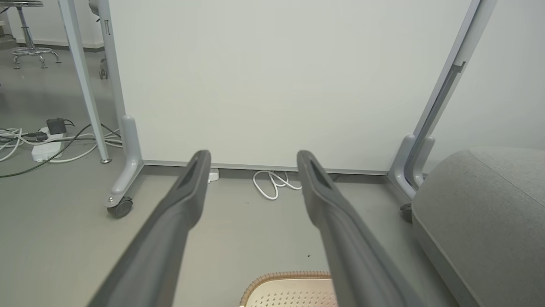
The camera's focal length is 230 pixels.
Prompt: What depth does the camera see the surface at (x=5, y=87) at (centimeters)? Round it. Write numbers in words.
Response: one hundred thirty-one centimetres

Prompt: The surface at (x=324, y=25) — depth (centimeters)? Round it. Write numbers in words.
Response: sixty centimetres

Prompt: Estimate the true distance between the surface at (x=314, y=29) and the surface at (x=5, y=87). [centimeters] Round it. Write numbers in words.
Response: one hundred ninety-nine centimetres

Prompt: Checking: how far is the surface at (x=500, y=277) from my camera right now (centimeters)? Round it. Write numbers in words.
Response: forty-two centimetres

